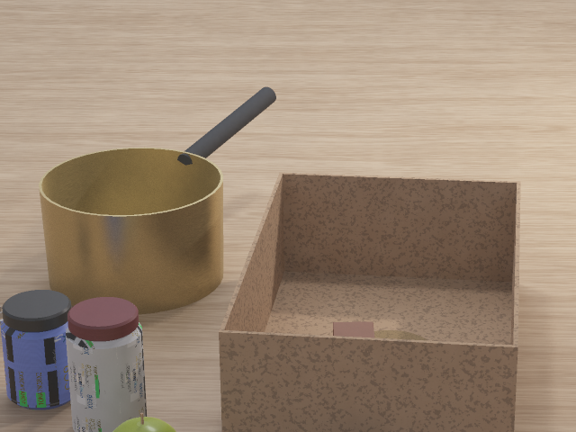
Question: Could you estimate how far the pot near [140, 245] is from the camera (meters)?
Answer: 1.70 metres.

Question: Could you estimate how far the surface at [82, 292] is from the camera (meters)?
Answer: 1.73 metres.

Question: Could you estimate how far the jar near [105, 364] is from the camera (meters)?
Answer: 1.45 metres.

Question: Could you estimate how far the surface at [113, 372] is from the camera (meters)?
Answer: 1.45 metres.

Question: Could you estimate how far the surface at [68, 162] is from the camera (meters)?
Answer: 1.83 metres.

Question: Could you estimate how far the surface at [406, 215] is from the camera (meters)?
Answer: 1.77 metres.

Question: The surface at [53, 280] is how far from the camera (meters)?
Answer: 1.77 metres.

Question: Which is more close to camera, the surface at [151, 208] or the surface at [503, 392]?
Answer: The surface at [503, 392].

